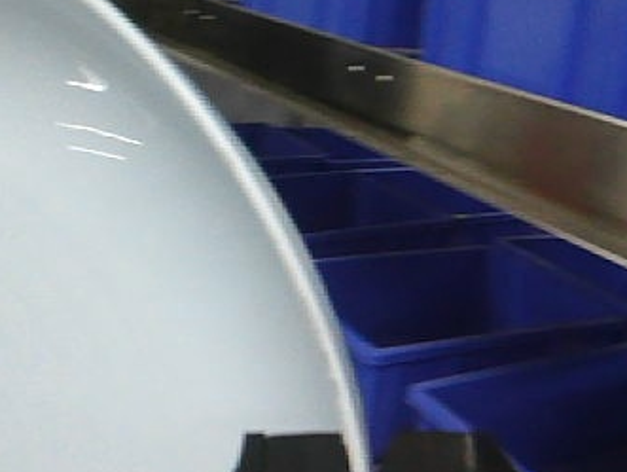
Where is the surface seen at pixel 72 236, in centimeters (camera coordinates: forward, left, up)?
(15.9, 4.0, 0.0)

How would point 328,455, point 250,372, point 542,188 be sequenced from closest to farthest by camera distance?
point 328,455, point 250,372, point 542,188

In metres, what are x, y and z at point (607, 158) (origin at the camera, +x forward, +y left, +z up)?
(0.722, -0.230, 0.061)

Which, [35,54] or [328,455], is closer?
[328,455]

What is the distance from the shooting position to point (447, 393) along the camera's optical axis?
1224mm

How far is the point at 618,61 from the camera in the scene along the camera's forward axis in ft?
2.50

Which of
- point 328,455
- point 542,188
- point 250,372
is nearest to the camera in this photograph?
point 328,455

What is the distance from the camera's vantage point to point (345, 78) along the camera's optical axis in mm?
1029

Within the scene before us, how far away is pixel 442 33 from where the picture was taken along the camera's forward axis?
956 mm

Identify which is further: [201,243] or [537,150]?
[537,150]

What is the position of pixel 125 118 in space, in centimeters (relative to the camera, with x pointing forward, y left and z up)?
(15.0, 3.0, 1.9)

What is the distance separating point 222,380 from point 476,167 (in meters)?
0.74

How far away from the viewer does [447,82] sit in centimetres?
87.5

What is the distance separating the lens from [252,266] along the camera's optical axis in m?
0.14

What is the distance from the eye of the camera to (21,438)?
0.16m

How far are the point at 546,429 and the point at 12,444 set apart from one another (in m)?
1.21

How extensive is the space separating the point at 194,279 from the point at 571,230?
0.64 m

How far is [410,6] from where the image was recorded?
1141mm

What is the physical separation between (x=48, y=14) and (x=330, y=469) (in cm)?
8.7

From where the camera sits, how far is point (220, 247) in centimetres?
14.6

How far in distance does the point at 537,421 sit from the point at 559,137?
625 mm

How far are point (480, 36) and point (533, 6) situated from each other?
76mm
